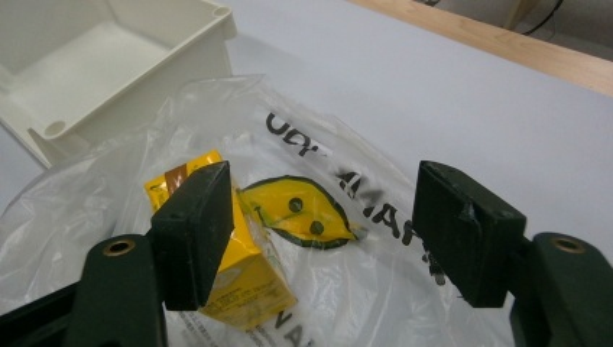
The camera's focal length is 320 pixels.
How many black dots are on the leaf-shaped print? There are two black dots on it.
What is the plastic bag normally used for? It is normally used for carrying or holding things.
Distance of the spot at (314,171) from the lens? 27.2cm
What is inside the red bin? The bin is off-white, and its visible part looks empty.
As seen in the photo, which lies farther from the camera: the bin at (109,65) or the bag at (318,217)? The bin
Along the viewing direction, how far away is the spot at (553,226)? 22.5cm
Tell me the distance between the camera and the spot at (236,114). 27.1cm
